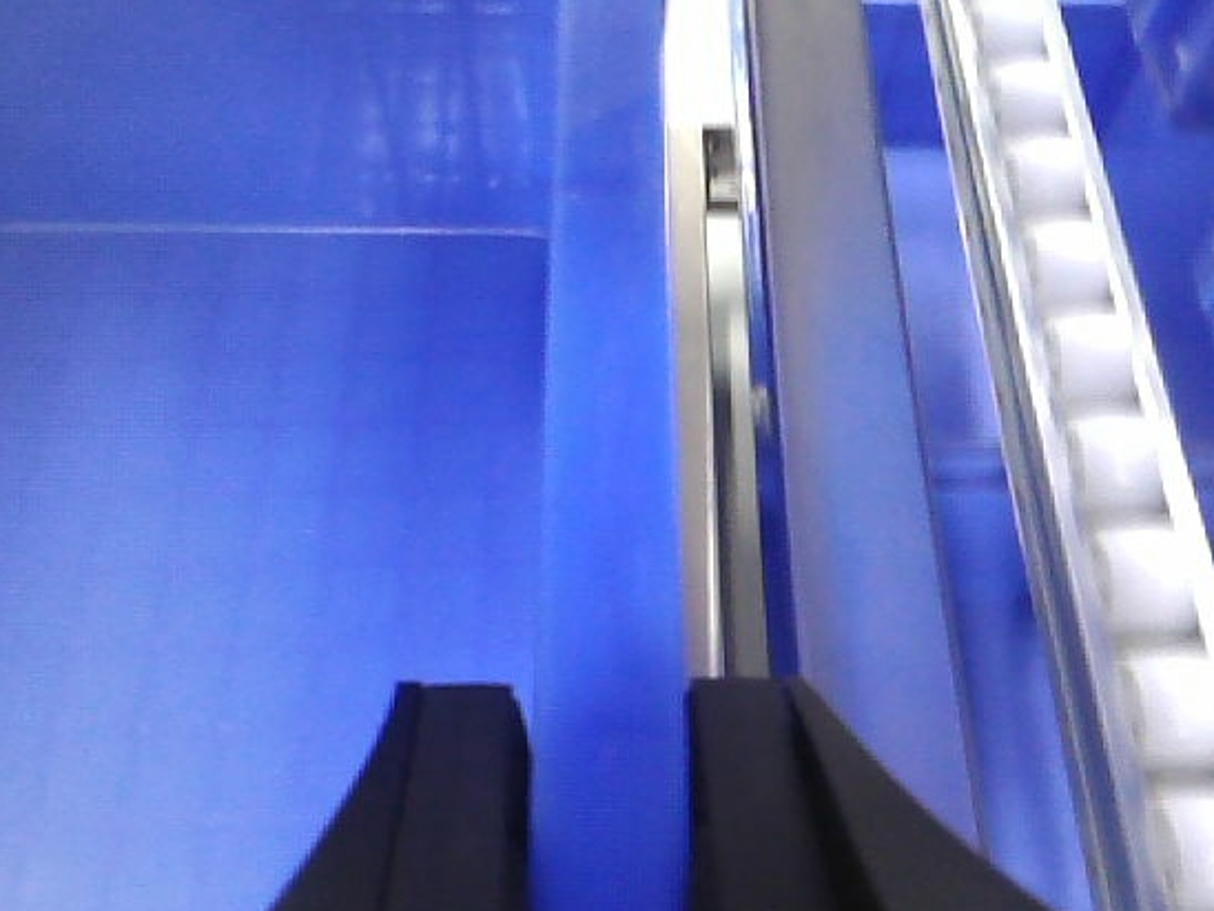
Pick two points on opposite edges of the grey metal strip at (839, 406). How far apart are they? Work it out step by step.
Real size ~ 3.5 cm
Opposite edges: (780, 415), (912, 396)
Size in pixels = sqrt((912 - 780)**2 + (415 - 396)**2) = 133 px
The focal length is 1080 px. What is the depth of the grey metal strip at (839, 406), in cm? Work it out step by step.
Depth = focal length * real size / size in pixels = 1080 * 3.5 / 133 = 28.4 cm
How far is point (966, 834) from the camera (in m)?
0.24
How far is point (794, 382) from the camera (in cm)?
29.7
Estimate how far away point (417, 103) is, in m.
0.30
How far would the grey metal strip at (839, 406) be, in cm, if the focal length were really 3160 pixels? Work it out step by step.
Depth = focal length * real size / size in pixels = 3160 * 3.5 / 133 = 83.2 cm
